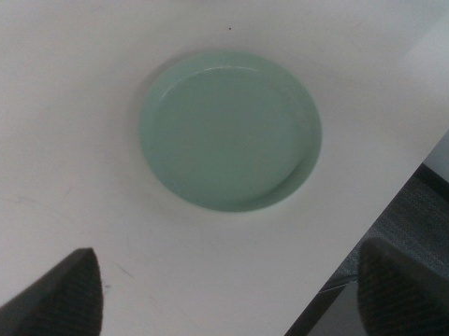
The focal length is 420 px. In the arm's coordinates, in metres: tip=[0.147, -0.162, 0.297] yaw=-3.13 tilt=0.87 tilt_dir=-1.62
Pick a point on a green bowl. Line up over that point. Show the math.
Green bowl: at (230, 122)
Where the gripper would land: below the image
Error right in the image: about 0.025 m
Error up in the image: about 0.222 m
Image right, in the arm's axes = (cos(yaw), sin(yaw)) = (cos(-3.13), sin(-3.13)) = (-1.000, -0.012)
Image up, in the arm's axes = (-sin(yaw), cos(yaw)) = (0.012, -1.000)
Move = error right * image right + error up * image up = 0.025 * (-1.000, -0.012) + 0.222 * (0.012, -1.000) = (-0.022, -0.222) m
Target = tip + move = (0.147, -0.162) + (-0.022, -0.222) = (0.125, -0.384) m
Length of the move = sqrt((-0.022)^2 + (-0.222)^2) = 0.223 m
Lined up already (within 0.02 m)? 0.223 >= 0.02, so no
